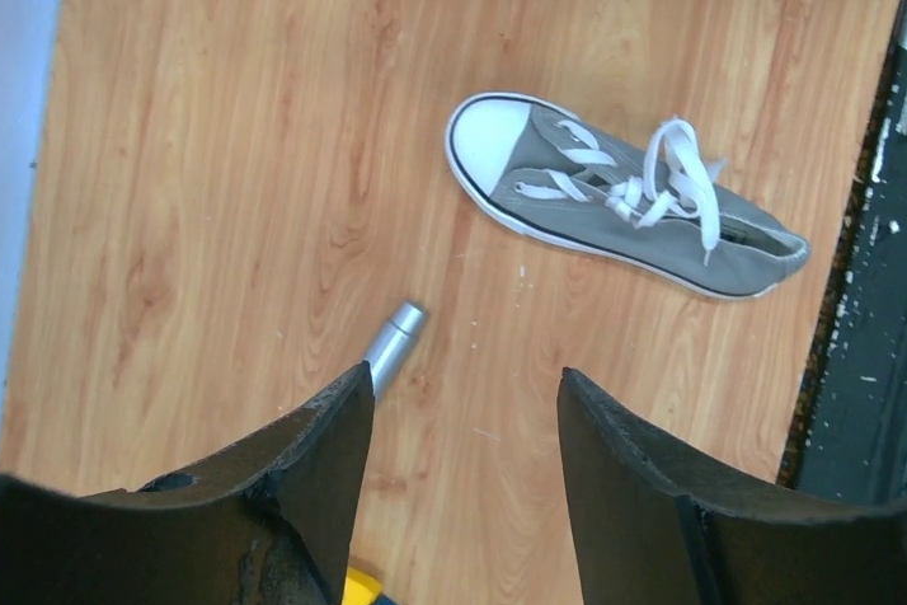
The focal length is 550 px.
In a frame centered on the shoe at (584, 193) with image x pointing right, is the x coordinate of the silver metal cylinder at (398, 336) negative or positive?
negative
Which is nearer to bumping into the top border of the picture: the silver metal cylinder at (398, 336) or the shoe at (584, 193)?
the shoe
